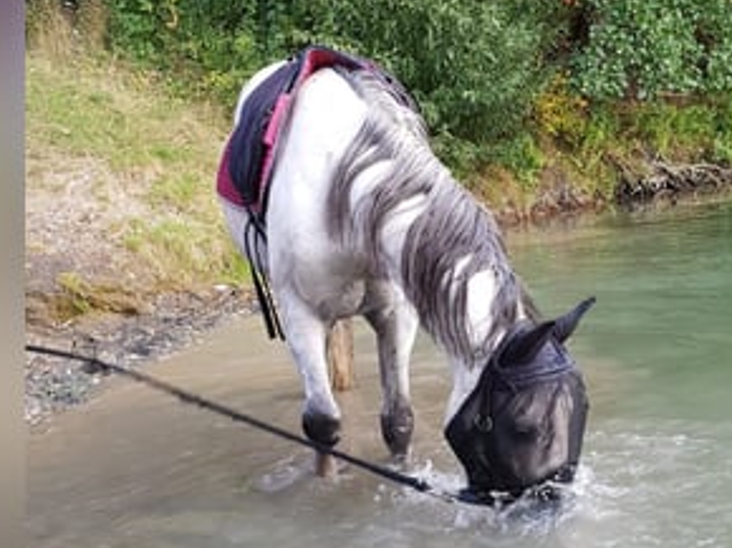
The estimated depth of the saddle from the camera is 3.86 meters.
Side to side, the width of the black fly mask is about 0.33 meters.
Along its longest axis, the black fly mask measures 0.62 meters.
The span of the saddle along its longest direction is 0.97 meters.
